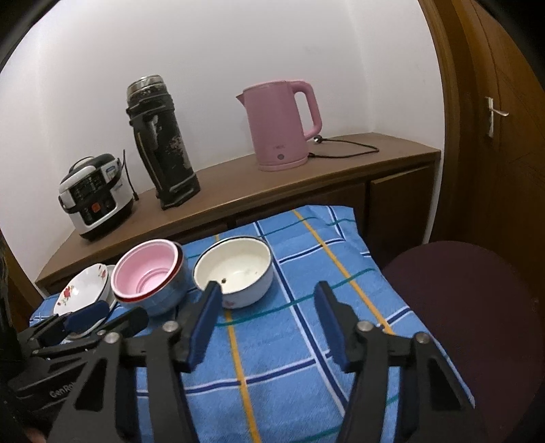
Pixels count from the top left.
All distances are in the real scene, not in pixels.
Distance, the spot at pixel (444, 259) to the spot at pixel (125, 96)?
~112.4 centimetres
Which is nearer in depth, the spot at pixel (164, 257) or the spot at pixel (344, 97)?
the spot at pixel (164, 257)
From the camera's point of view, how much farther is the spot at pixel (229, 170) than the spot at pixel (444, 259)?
~25.8 centimetres
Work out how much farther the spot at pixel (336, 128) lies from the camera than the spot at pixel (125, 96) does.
~26.6 centimetres
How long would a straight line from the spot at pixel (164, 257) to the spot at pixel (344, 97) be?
~90.3 centimetres
